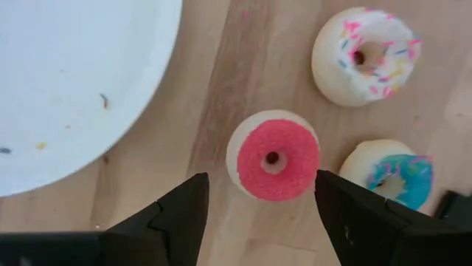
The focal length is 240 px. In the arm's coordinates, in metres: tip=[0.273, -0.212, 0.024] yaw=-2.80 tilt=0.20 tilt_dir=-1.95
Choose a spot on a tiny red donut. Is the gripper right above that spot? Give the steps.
Tiny red donut: at (273, 154)
Going straight down, the gripper lands at: (256, 170)
Offset right in the image: about 0.011 m
Offset up in the image: about 0.006 m
Image right, in the arm's axes = (cos(yaw), sin(yaw)) = (cos(-2.80), sin(-2.80)) = (-0.942, -0.335)
Image up, in the arm's axes = (-sin(yaw), cos(yaw)) = (0.335, -0.942)
Move = offset right * image right + offset up * image up = 0.011 * (-0.942, -0.335) + 0.006 * (0.335, -0.942) = (-0.008, -0.009) m
New position = tip + move = (0.273, -0.212) + (-0.008, -0.009) = (0.265, -0.221) m
Distance to move = sqrt((-0.008)^2 + (-0.009)^2) = 0.012 m
Lined up (within 0.02 m)? 0.012 < 0.02, so yes
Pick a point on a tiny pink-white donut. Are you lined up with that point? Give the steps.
Tiny pink-white donut: at (366, 55)
Going straight down, the gripper lands at: (256, 170)
Offset right in the image: about 0.062 m
Offset up in the image: about 0.057 m
Image right, in the arm's axes = (cos(yaw), sin(yaw)) = (cos(-2.80), sin(-2.80)) = (-0.942, -0.335)
Image up, in the arm's axes = (-sin(yaw), cos(yaw)) = (0.335, -0.942)
Move = offset right * image right + offset up * image up = 0.062 * (-0.942, -0.335) + 0.057 * (0.335, -0.942) = (-0.039, -0.074) m
New position = tip + move = (0.273, -0.212) + (-0.039, -0.074) = (0.234, -0.286) m
Distance to move = sqrt((-0.039)^2 + (-0.074)^2) = 0.084 m
Lined up (within 0.02 m)? 0.084 >= 0.02, so no
